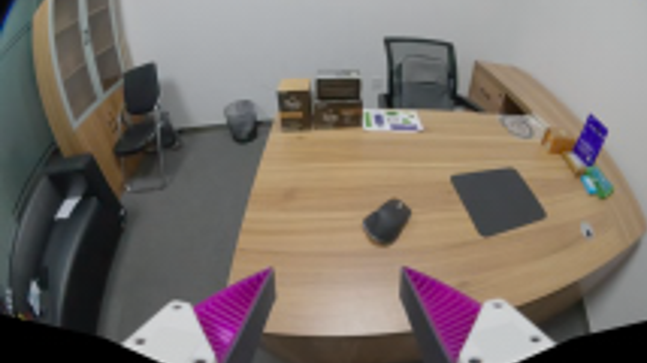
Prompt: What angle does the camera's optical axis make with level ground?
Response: Approx. 44 degrees

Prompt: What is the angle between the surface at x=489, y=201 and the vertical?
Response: Approx. 90 degrees

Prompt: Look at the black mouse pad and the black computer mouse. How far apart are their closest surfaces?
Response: Approx. 154 mm

